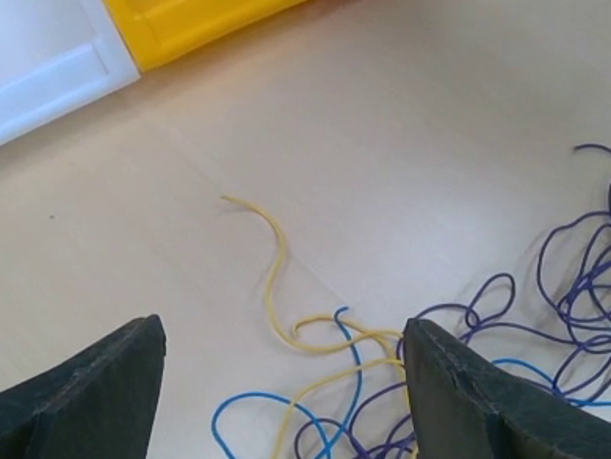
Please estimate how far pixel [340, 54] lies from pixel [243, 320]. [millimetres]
Best guess: 174 mm.

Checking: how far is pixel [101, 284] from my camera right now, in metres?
About 0.339 m.

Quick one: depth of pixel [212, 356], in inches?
Its depth is about 12.7 in.

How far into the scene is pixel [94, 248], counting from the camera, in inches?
It's about 13.6 in away.

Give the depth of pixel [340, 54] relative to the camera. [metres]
Maybe 0.381 m.

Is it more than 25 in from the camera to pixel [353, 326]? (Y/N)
N

